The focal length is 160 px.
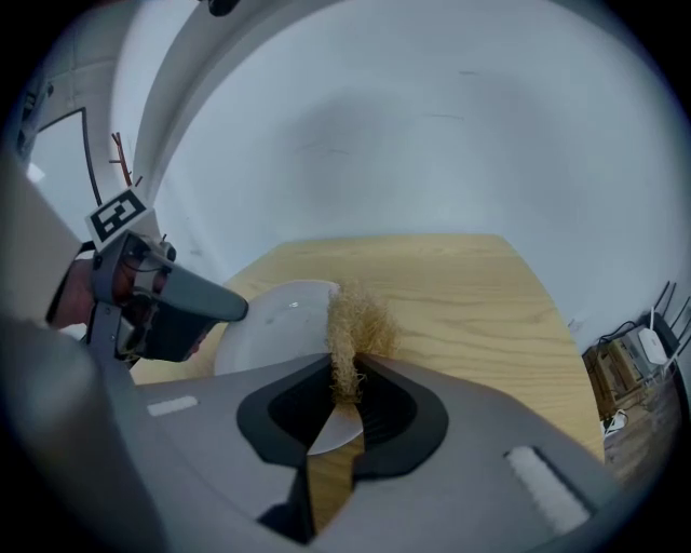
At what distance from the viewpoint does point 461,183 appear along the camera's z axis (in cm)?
24.8

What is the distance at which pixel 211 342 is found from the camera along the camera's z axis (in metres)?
0.205

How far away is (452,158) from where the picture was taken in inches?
9.05

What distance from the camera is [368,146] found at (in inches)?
10.79

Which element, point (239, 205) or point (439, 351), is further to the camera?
point (239, 205)

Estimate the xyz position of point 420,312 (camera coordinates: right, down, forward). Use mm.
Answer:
(81, 42, 170)

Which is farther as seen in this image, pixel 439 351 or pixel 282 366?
pixel 439 351

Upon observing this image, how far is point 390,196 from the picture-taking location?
0.318 metres

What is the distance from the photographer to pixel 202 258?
86.2 cm

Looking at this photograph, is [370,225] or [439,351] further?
[370,225]

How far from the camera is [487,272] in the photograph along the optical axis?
0.186m

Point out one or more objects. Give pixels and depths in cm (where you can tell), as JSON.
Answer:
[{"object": "table", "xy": [465, 292], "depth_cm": 17.3}, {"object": "plate", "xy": [270, 325]}, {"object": "scrubber", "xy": [354, 335]}]

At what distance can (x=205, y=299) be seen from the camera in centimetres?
10.9

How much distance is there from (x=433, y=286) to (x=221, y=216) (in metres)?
0.779

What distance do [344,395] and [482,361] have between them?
0.386 feet

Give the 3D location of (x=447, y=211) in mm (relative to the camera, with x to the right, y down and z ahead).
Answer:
(203, -130, 288)

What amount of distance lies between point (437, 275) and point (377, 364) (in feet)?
0.571

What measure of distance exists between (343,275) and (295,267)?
0.127 m
